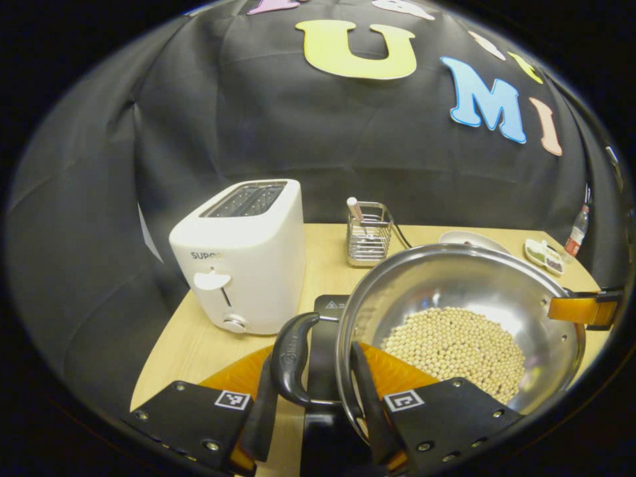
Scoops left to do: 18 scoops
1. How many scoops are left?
There are 18 scoops left.
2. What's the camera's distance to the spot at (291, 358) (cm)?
11 centimeters
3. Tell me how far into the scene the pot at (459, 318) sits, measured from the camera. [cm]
21 centimeters
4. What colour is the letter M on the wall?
The letter M is blue.
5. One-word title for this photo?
Kitchenware
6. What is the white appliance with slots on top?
It is a toaster.
